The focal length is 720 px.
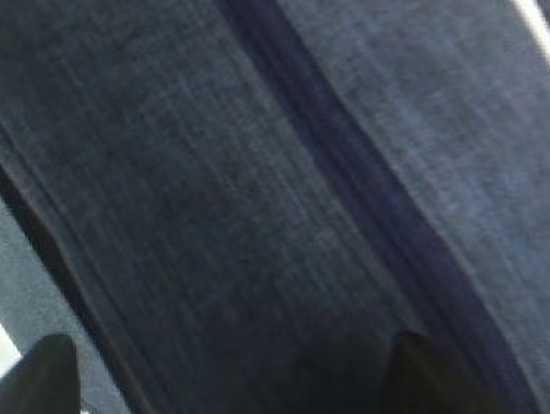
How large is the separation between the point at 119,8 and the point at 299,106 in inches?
1.26

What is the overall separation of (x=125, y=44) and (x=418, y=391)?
65 millimetres

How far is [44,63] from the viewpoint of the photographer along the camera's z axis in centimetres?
10.3

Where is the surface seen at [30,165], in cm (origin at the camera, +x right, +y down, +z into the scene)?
(-3.6, -0.6, 10.4)

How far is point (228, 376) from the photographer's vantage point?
0.114 meters

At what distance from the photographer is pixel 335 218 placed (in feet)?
0.386

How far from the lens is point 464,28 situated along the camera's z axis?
127mm

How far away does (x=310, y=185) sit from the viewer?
0.381 ft

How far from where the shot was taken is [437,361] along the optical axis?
0.350 ft

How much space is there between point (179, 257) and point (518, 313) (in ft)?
0.196

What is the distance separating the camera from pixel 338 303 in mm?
118

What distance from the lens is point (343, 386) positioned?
12.0cm

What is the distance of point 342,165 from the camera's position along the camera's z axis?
11.8 centimetres

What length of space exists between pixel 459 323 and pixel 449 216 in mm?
18

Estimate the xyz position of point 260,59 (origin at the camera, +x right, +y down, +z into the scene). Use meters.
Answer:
(-0.002, -0.023, 0.114)

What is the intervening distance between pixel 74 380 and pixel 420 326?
0.057m

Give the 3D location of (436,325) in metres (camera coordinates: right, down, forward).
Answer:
(0.027, 0.020, 0.123)

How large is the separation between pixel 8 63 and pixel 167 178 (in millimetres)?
29
